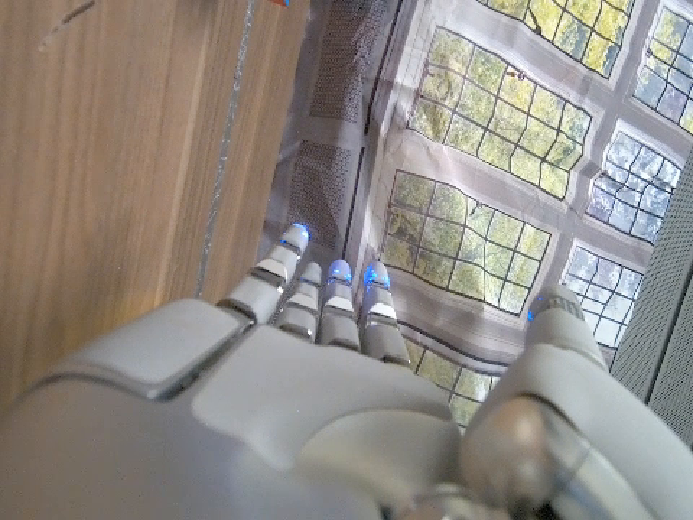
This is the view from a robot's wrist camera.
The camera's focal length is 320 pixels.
Prompt: distance from camera to the point at [341, 221]?
Response: approximately 22.7 inches

Prompt: What distance separates the point at [126, 312] from the camera?
Response: approximately 9.3 inches

Prompt: So which is further, the point at [221, 71] or the point at [160, 51]?
Response: the point at [221, 71]

Prompt: Estimate the camera's range to the point at [212, 259].
Response: approximately 14.9 inches

Prompt: Tell me whether the point at [604, 279] is closer to the camera than the point at [176, 62]. True or false?
Response: false

